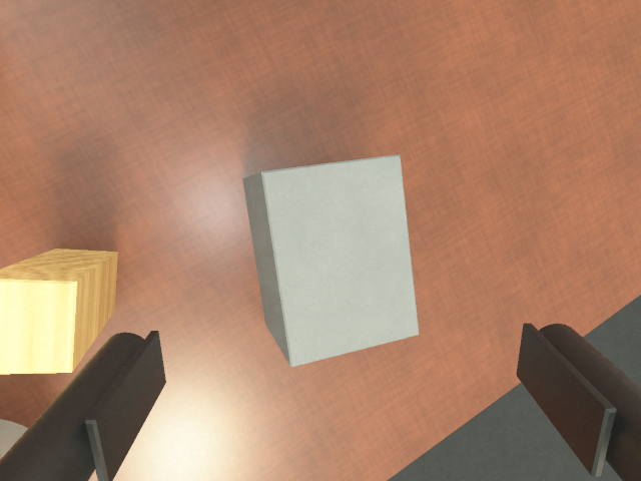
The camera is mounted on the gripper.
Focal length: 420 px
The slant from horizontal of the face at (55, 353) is 0°.
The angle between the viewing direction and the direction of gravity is 18°.
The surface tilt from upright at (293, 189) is 90°.
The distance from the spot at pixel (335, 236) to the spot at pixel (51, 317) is 11.2 centimetres.
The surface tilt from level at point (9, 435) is 88°.
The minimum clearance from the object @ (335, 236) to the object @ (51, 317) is 7.2 centimetres.
